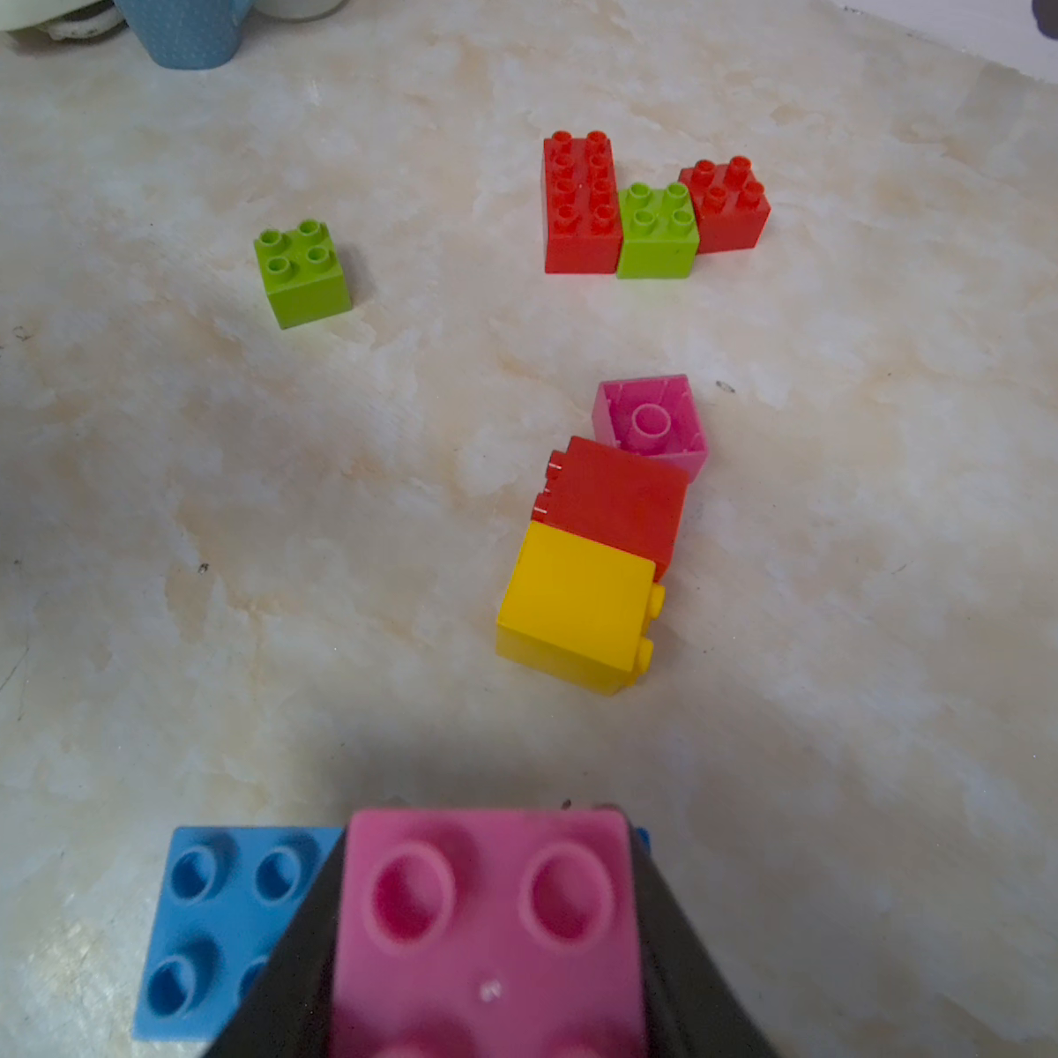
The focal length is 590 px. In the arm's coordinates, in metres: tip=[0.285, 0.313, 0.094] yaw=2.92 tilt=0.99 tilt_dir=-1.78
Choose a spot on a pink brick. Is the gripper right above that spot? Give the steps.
Pink brick: at (489, 935)
Where the gripper would land: (492, 847)
Gap right in the picture ≈ 0.000 m
Gap up in the picture ≈ -0.009 m
Picture right, in the arm's axes = (cos(yaw), sin(yaw)) = (cos(2.92), sin(2.92)) = (-0.976, 0.220)
Picture up, in the arm's axes = (-sin(yaw), cos(yaw)) = (-0.220, -0.976)
Move = gap right × picture right + gap up × picture up = 0.000 × (-0.976, 0.220) + (-0.009) × (-0.220, -0.976) = (0.002, 0.009) m
Target = tip + move = (0.285, 0.313) + (0.002, 0.009) = (0.287, 0.322) m
Distance to move = √(0.002² + 0.009²) = 0.009 m
Lined up (within 0.02 m)? 0.009 < 0.02, so yes
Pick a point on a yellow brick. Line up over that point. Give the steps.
Yellow brick: at (584, 600)
Where the gripper would land: (492, 847)
Gap right in the picture ≈ 0.024 m
Gap up in the picture ≈ 0.060 m
Picture right, in the arm's axes = (cos(yaw), sin(yaw)) = (cos(2.92), sin(2.92)) = (-0.976, 0.220)
Picture up, in the arm's axes = (-sin(yaw), cos(yaw)) = (-0.220, -0.976)
Move = gap right × picture right + gap up × picture up = 0.024 × (-0.976, 0.220) + 0.060 × (-0.220, -0.976) = (-0.037, -0.053) m
Target = tip + move = (0.285, 0.313) + (-0.037, -0.053) = (0.248, 0.260) m
Distance to move = √((-0.037)² + (-0.053)²) = 0.065 m
Lined up already (within 0.02 m)? 0.065 ≥ 0.02, so no
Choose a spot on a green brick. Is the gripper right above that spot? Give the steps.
Green brick: at (308, 292)
Where the gripper would land: (492, 847)
Gap right in the picture ≈ -0.077 m
Gap up in the picture ≈ 0.189 m
Picture right, in the arm's axes = (cos(yaw), sin(yaw)) = (cos(2.92), sin(2.92)) = (-0.976, 0.220)
Picture up, in the arm's axes = (-sin(yaw), cos(yaw)) = (-0.220, -0.976)
Move = gap right × picture right + gap up × picture up = -0.077 × (-0.976, 0.220) + 0.189 × (-0.220, -0.976) = (0.034, -0.201) m
Target = tip + move = (0.285, 0.313) + (0.034, -0.201) = (0.319, 0.112) m
Distance to move = √(0.034² + (-0.201)²) = 0.204 m
Lined up (within 0.02 m)? 0.204 ≥ 0.02, so no
